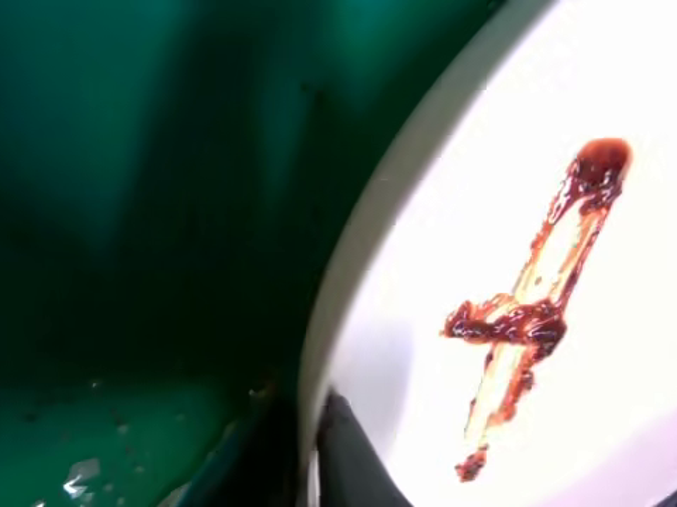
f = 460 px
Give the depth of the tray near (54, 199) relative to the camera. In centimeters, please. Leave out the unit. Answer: 6.8
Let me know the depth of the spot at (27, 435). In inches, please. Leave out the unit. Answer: 3.3
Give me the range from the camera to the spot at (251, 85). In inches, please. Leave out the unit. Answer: 2.9
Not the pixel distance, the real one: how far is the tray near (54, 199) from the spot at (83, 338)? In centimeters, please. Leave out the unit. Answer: 2.7
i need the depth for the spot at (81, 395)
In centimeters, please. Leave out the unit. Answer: 8.5
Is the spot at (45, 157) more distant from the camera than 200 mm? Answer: no
